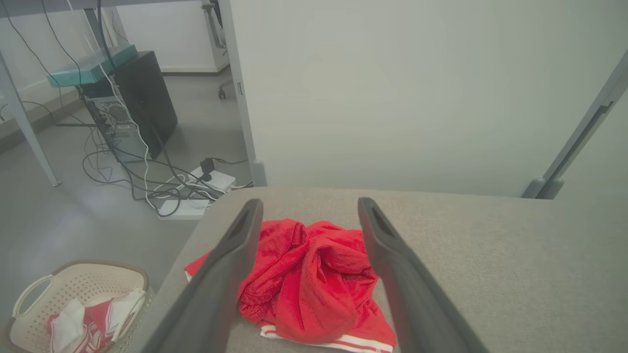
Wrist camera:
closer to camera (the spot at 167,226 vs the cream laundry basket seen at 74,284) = cream laundry basket seen at 74,284
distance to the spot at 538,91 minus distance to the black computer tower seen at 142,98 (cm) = -65.6
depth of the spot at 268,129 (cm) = 77.6
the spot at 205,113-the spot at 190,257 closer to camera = spot at 190,257
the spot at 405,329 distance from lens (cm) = 6.1
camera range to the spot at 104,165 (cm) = 136.1
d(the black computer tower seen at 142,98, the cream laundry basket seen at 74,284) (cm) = 100.8
